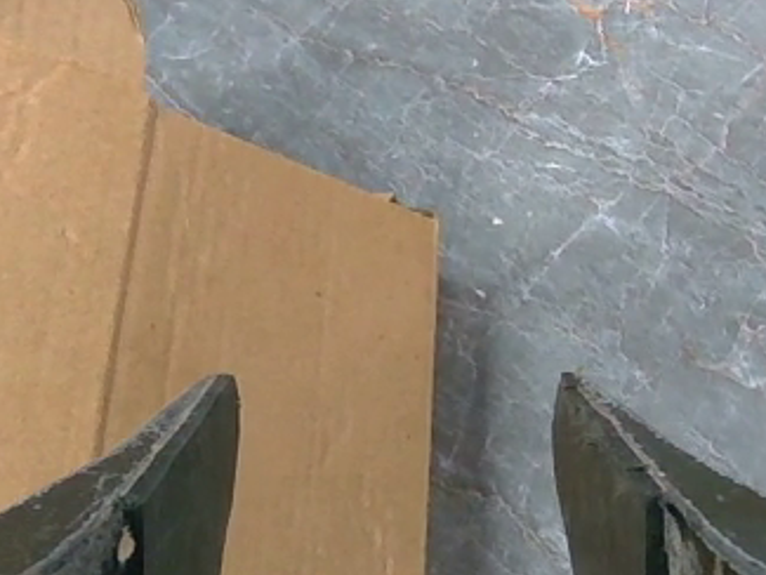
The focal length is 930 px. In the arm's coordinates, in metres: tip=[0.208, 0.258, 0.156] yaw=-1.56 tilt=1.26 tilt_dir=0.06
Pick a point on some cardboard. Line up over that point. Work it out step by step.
Cardboard: pixel (67, 250)
Where the gripper would land: (472, 517)
Error right in the picture ≈ -0.069 m
Error up in the picture ≈ 0.038 m
Picture right, in the arm's axes = (cos(yaw), sin(yaw)) = (cos(-1.56), sin(-1.56)) = (0.011, -1.000)
Picture up, in the arm's axes = (-sin(yaw), cos(yaw)) = (1.000, 0.011)
Move = error right · picture right + error up · picture up = -0.069 · (0.011, -1.000) + 0.038 · (1.000, 0.011) = (0.037, 0.069) m
Target = tip + move = (0.208, 0.258) + (0.037, 0.069) = (0.245, 0.327) m
Length of the move = √(0.037² + 0.069²) = 0.078 m
Lined up before the move (within 0.02 m)? 0.078 ≥ 0.02, so no
